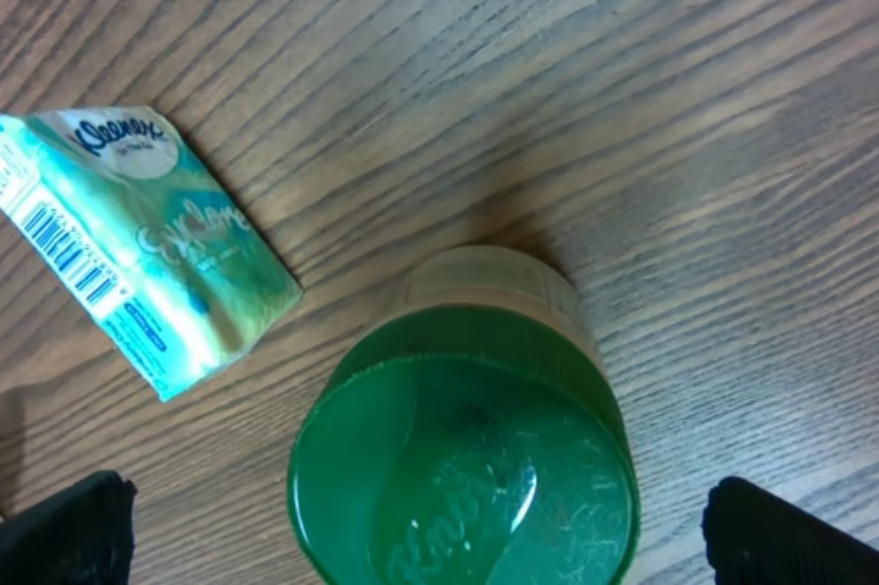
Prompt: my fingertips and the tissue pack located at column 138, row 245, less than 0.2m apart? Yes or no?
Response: yes

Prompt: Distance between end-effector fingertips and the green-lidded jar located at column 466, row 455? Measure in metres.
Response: 0.010m

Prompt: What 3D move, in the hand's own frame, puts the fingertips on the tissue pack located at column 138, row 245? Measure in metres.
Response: left by 0.071m, up by 0.025m and forward by 0.056m

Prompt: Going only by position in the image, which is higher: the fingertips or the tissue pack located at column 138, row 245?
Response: the tissue pack located at column 138, row 245

